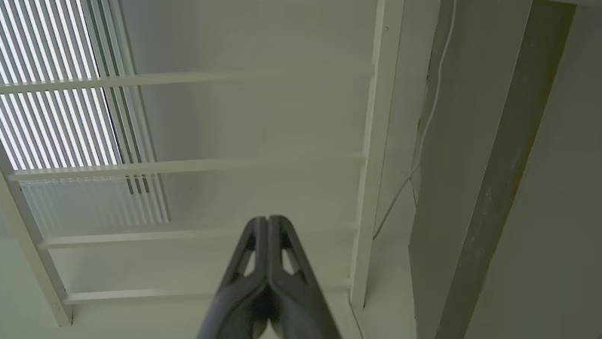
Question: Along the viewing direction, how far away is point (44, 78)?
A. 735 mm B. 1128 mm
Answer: A.

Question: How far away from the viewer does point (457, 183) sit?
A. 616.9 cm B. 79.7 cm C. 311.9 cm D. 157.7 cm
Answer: B.

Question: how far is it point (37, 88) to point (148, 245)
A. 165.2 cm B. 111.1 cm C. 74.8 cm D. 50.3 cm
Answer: D.

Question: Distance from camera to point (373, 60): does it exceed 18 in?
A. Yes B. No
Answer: A.

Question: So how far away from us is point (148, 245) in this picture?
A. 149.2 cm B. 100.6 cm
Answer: B.

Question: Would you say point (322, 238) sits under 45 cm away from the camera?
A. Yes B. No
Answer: B.

